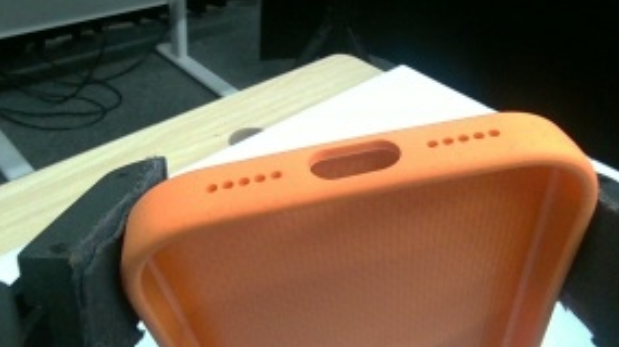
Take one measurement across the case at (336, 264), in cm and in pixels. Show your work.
True size ≈ 7.6 cm
Edge pixels: (122, 264), (570, 264)
Apparent size = 570 - 122 = 448 px
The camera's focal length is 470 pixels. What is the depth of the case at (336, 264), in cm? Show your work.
Depth = focal length · true size / apparent size = 470 · 7.6 / 448 = 8.0 cm
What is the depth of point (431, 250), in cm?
8.3
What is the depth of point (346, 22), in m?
1.604
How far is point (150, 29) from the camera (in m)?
2.082
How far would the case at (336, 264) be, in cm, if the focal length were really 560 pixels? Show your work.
Depth = focal length · true size / apparent size = 560 · 7.6 / 448 = 9.5 cm
